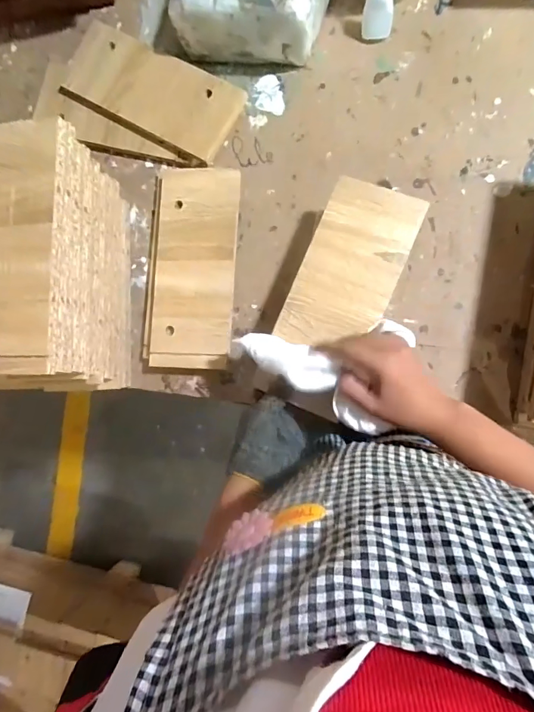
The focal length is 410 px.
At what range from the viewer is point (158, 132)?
2.109 ft

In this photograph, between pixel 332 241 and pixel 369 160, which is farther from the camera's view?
pixel 369 160

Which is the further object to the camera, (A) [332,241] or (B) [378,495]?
(A) [332,241]

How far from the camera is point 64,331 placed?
0.48 m

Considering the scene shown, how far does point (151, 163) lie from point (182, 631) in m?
0.64

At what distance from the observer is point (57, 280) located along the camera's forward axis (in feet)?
1.53

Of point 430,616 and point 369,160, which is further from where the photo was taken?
point 369,160

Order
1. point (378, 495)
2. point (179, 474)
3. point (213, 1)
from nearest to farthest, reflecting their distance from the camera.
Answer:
1. point (378, 495)
2. point (213, 1)
3. point (179, 474)

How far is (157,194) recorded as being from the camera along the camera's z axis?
25.05 inches

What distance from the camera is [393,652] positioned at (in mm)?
175

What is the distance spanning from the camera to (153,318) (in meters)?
0.61

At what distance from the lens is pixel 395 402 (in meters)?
0.41

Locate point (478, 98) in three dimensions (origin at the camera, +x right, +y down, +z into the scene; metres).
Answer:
(0.302, -0.369, 0.585)

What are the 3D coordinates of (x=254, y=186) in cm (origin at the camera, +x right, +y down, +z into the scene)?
(-1.9, -26.1, 63.1)

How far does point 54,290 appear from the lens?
461 mm

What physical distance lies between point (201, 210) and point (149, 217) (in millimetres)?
103

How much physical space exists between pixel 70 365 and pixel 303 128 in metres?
0.48

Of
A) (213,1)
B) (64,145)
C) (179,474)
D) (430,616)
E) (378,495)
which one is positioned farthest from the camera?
(179,474)

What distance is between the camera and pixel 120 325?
61.6 cm

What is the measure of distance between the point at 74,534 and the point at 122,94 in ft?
5.01

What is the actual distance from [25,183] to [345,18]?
1.732 ft

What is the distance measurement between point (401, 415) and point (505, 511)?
0.507ft

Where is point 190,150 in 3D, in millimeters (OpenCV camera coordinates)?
(-119, -319, 635)
